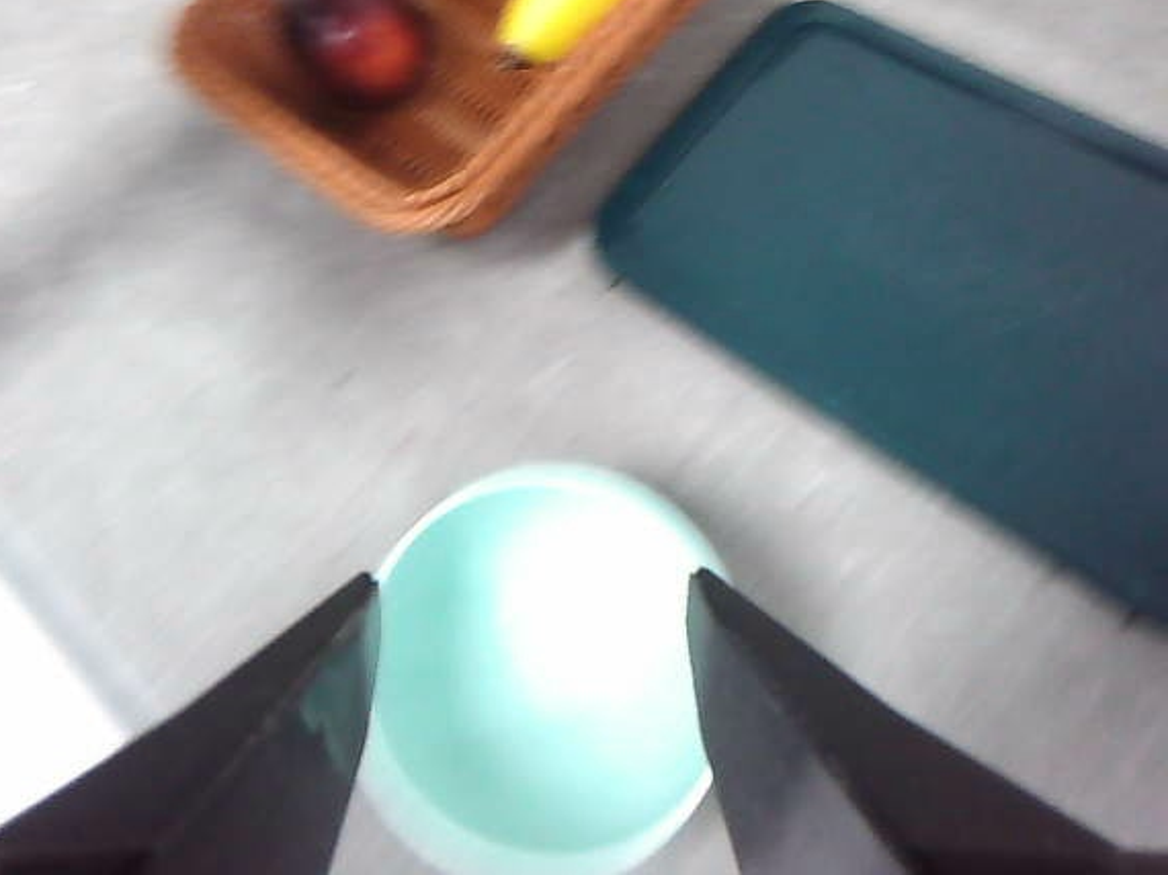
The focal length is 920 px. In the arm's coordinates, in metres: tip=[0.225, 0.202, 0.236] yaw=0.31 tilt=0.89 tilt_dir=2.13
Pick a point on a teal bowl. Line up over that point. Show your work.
Teal bowl: pixel (537, 746)
Going straight down, the gripper lands at: (706, 760)
Offset right in the image ≈ -0.054 m
Offset up in the image ≈ 0.004 m
Image right, in the arm's axes = (cos(yaw), sin(yaw)) = (cos(0.31), sin(0.31)) = (0.952, 0.305)
Image up, in the arm's axes = (-sin(yaw), cos(yaw)) = (-0.305, 0.952)
Move = offset right · image right + offset up · image up = -0.054 · (0.952, 0.305) + 0.004 · (-0.305, 0.952) = (-0.053, -0.013) m
New position = tip + move = (0.225, 0.202) + (-0.053, -0.013) = (0.172, 0.189) m
Distance to move = √((-0.053)² + (-0.013)²) = 0.055 m
Lined up before moving (within 0.02 m)? 0.055 ≥ 0.02, so no
